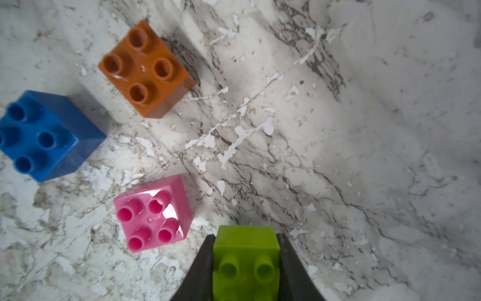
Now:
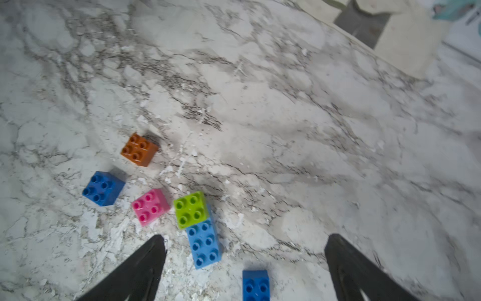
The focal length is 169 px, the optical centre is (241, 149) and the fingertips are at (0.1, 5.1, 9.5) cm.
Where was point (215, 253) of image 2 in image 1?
out of view
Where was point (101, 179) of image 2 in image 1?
[38, 118]
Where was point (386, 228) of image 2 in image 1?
out of view
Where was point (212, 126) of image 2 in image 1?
[323, 82]
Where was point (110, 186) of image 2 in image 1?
[64, 146]
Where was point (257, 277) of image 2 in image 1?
out of view
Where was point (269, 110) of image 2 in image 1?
[448, 95]
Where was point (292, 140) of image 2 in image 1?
[455, 175]
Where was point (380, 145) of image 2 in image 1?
out of view
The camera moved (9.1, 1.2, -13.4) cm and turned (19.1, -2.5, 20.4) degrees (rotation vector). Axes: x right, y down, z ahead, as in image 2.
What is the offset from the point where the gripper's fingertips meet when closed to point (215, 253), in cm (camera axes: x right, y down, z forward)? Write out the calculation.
Match in image 1: out of view, so can't triangulate
Depth by eye ~ 19.6 cm
Right of the camera ~ -3.1 cm
Down from the camera ~ 11.3 cm
From the fingertips = (right, down, depth) - fingertips = (-3.1, 11.3, 19.6) - (0.1, 5.1, 9.5) = (-3.2, 6.2, 10.1) cm
Between the fingers? no
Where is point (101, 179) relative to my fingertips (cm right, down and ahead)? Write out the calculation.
Match in image 1: (38, 118)
Lens distortion: small
Without the rotation = (38, 118) rotated by (-19.1, 2.5, -20.4) degrees = (55, 247)
Shift in y = 247 - 179 = 68 px
Pixels from centre = 247 - 149 = 98 px
Depth = (focal length * move down - pixels from centre * move ahead) / shift = (169 * 1.2 - 98 * (-13.4)) / 68 = (202.8 - (-1313.2)) / 68 = 1516 / 68 = 22.3 cm
Right of the camera ~ -18.7 cm
Down from the camera ~ 3.7 cm
From the fingertips = (right, down, depth) - fingertips = (-18.7, 3.7, 22.3) - (0.1, 5.1, 9.5) = (-18.8, -1.4, 12.8) cm
Between the fingers? no
